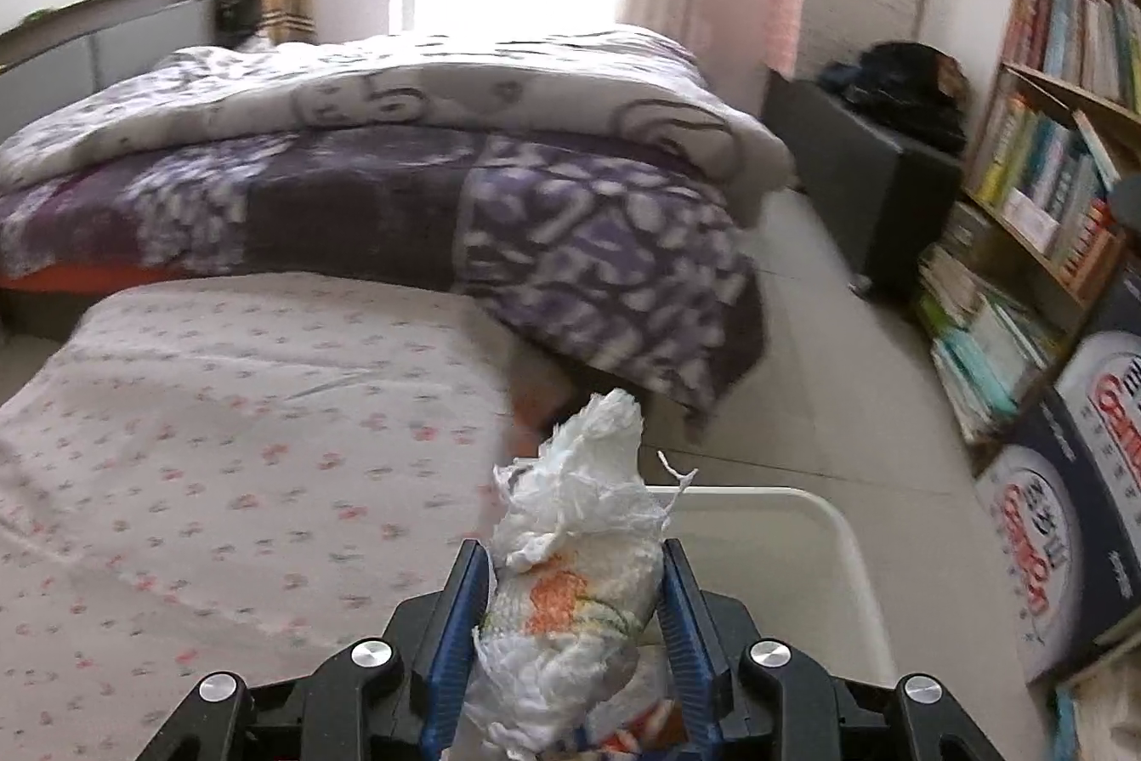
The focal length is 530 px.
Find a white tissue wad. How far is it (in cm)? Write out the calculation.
Pixel: (575, 553)
Edge pixels: (496, 577), (656, 603)
Span in the image = √((656 - 496)² + (603 - 577)²) = 162 px
Real span ≈ 3.5 cm
Distance from the camera = focal length × real span / span in the image = 530 × 3.5 / 162 = 11.5 cm
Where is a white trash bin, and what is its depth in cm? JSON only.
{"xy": [783, 553], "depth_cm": 34.9}
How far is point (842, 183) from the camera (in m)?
1.118
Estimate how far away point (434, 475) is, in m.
0.312
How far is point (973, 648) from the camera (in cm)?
50.3
